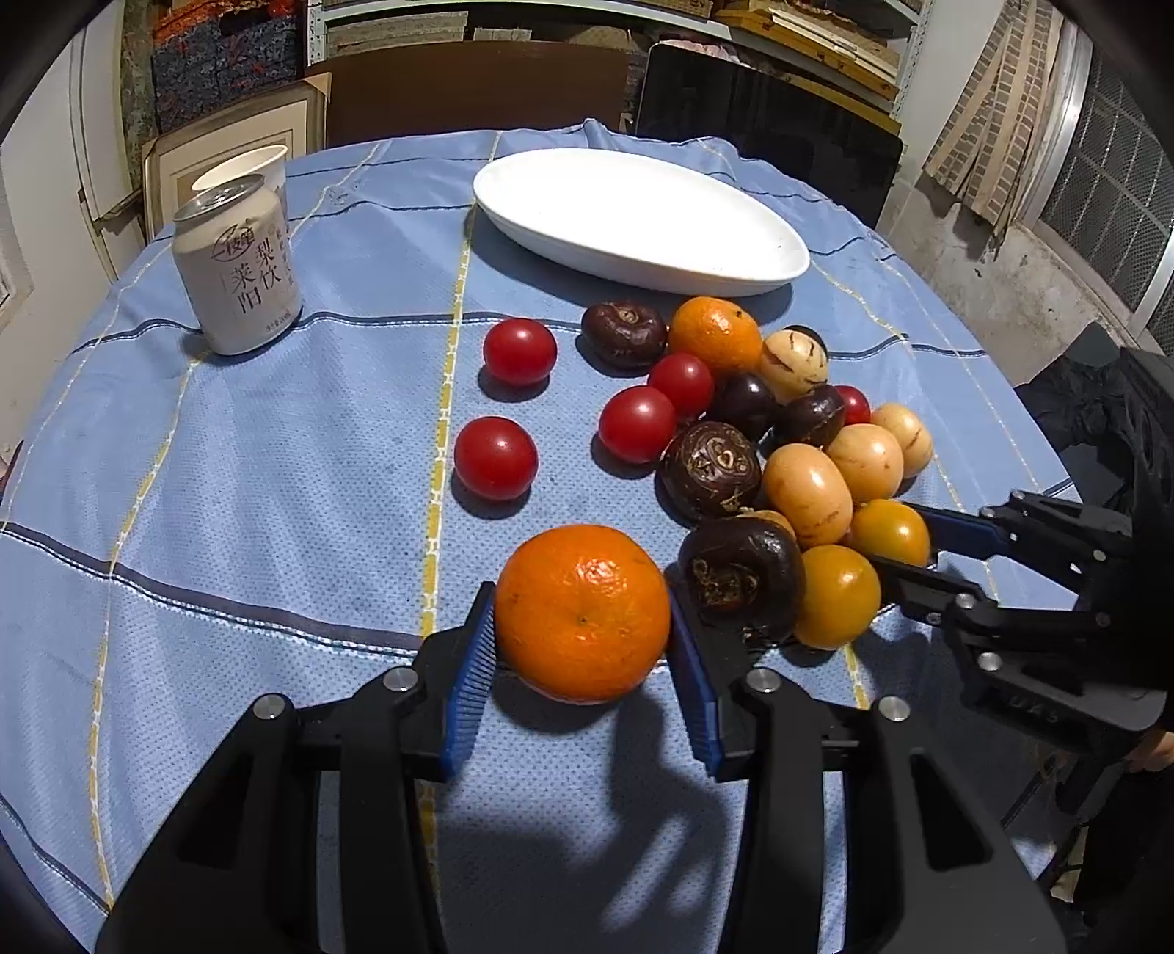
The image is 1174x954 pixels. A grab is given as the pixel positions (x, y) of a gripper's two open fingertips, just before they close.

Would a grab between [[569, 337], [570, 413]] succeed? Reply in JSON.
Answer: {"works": false, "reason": "slips"}

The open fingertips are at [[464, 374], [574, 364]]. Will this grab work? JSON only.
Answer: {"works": true}

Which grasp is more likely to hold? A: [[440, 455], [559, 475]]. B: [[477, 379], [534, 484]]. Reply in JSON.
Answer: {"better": "A", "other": "blocked"}

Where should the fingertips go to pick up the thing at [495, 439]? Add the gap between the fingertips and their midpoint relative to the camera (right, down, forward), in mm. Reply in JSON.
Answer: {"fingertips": [[428, 476], [565, 472]], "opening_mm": 51, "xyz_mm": [-31, -4, 164]}

